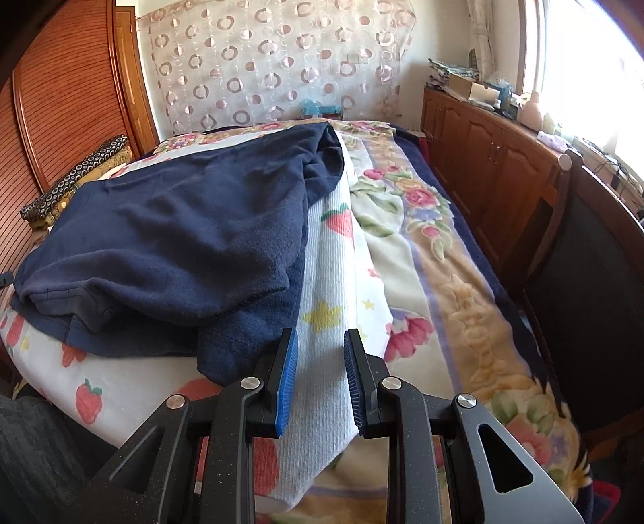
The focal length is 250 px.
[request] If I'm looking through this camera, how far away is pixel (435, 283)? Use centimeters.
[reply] 47.1 centimeters
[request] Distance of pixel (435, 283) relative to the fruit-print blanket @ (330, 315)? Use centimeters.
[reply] 40.5 centimeters
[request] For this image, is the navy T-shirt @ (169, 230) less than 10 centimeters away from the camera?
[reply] No
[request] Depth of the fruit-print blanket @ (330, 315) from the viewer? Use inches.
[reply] 5.5 inches
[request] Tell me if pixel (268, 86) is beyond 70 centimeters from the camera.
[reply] Yes
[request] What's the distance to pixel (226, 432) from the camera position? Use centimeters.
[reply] 5.3 centimeters
